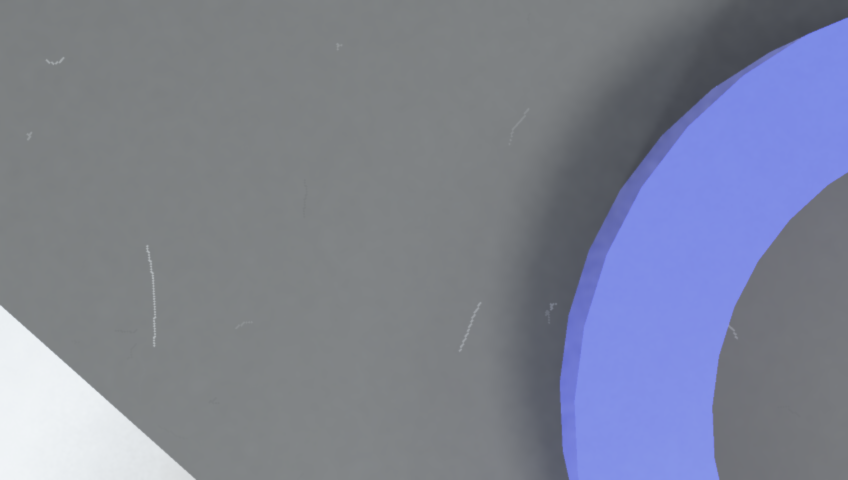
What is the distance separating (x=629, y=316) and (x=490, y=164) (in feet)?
0.12

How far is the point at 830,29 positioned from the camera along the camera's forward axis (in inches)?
8.72

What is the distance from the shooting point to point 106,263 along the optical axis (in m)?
0.25

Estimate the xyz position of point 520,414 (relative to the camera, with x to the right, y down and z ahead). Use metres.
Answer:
(0.014, 0.025, 0.246)

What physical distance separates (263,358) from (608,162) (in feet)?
0.18

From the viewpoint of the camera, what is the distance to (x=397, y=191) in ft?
0.81

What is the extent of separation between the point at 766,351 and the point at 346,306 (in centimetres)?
6.0

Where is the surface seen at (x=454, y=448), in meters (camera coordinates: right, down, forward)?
(0.004, 0.030, 0.246)

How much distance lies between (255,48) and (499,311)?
5.1 centimetres

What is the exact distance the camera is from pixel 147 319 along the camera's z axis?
0.25m

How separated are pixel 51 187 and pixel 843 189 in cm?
11.3

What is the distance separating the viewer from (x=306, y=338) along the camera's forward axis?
0.25 m

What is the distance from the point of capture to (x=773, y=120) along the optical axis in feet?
0.73

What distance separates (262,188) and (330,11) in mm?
27

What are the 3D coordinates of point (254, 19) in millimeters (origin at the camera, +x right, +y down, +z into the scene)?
(-24, -31, 245)

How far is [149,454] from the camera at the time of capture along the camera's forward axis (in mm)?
529

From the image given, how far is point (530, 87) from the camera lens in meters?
0.25

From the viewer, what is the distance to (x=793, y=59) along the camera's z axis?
0.22 metres
